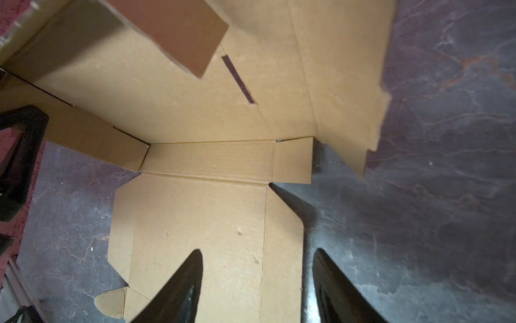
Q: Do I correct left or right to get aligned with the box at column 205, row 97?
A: Left.
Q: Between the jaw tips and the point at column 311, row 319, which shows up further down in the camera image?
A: The point at column 311, row 319.
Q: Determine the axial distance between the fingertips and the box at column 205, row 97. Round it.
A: ~7 centimeters.
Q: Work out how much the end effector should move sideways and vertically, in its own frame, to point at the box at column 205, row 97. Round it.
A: Left by 3 centimeters and up by 7 centimeters.
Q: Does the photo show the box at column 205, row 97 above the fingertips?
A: Yes.
